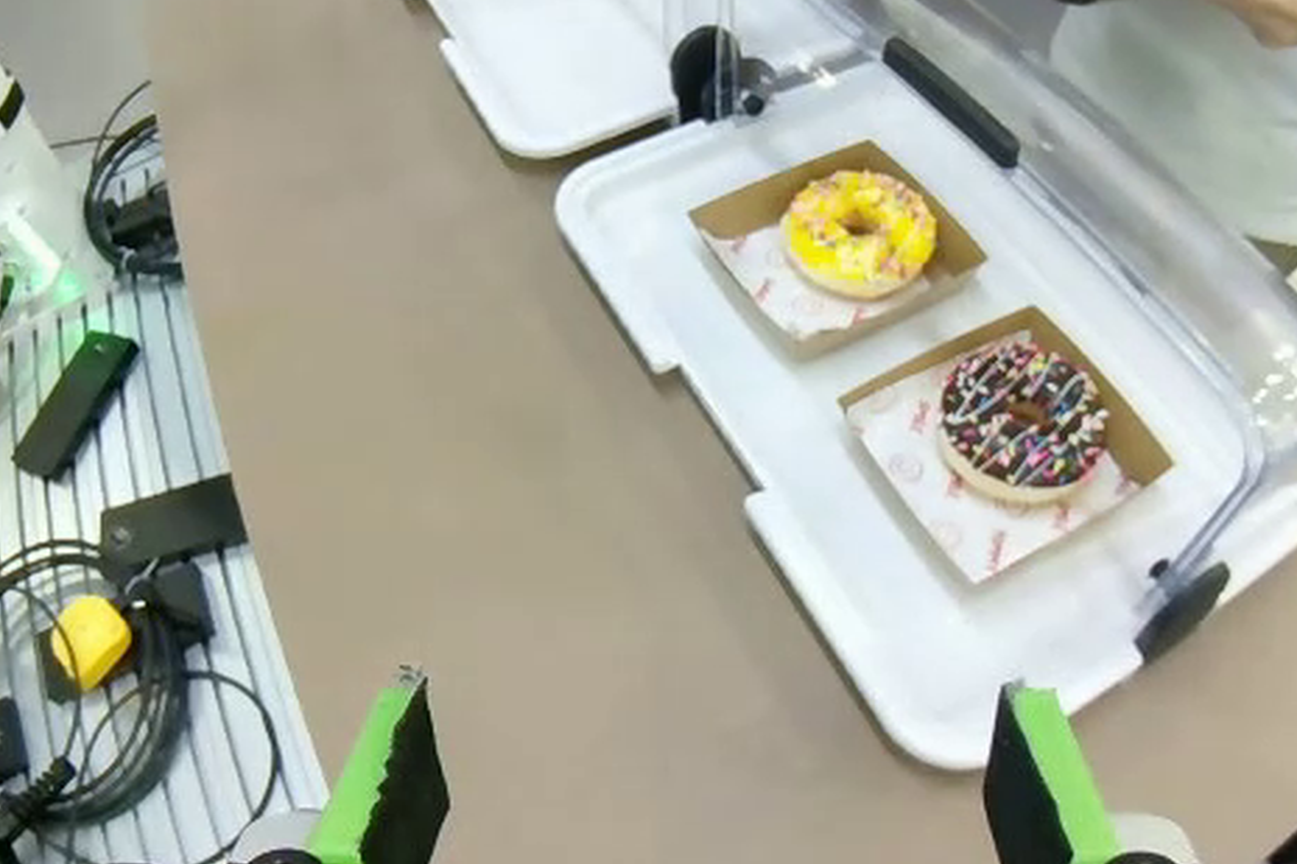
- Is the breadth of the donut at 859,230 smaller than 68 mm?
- no
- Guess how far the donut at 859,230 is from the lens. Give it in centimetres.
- 62 cm
